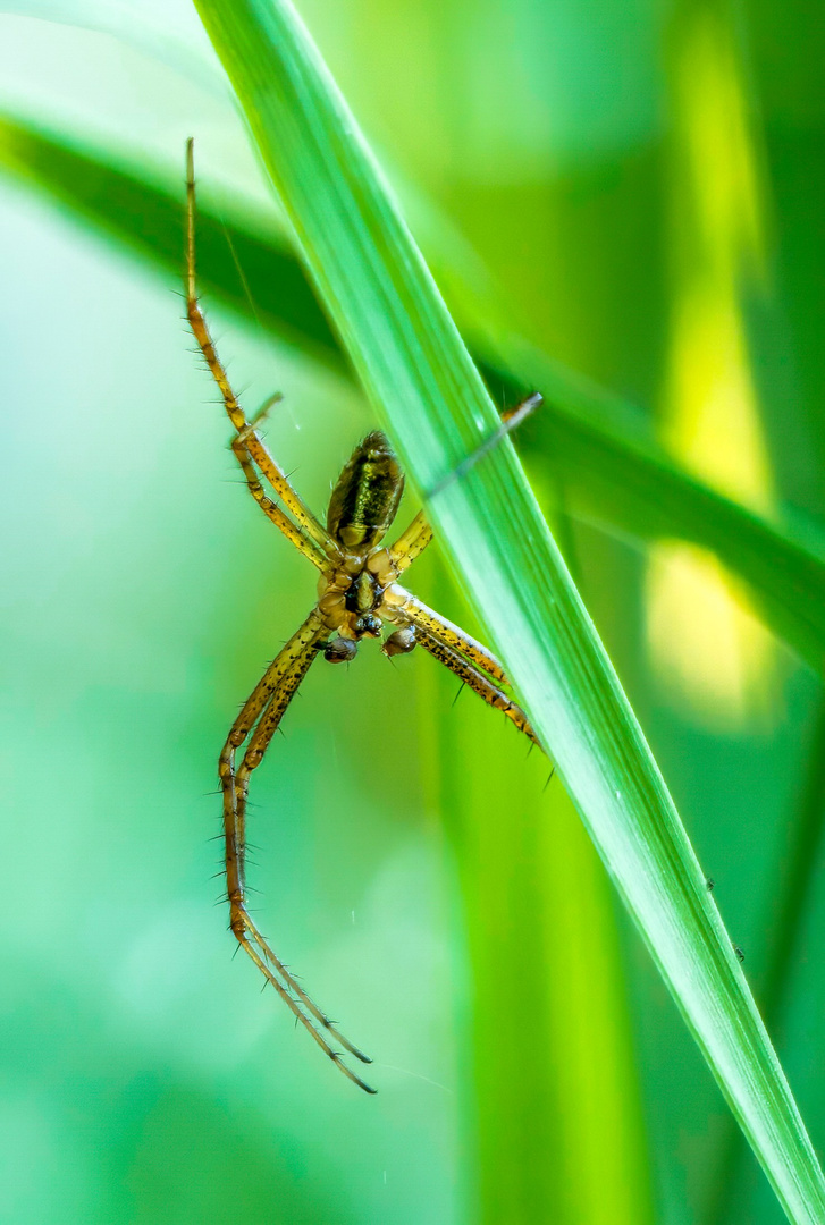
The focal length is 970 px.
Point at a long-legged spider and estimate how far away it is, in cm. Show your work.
Location: (326, 626)
Endpoints: (186, 149), (355, 1082)
Size in the image = sqrt((355 - 186)^2 + (1082 - 149)^2) = 948 px
Physical size ≈ 2.4 cm
Distance from the camera = focal length * physical size / size in the image = 970 * 2.4 / 948 = 2.5 cm
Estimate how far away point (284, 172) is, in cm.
1.3
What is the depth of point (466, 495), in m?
0.013
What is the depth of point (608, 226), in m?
0.036
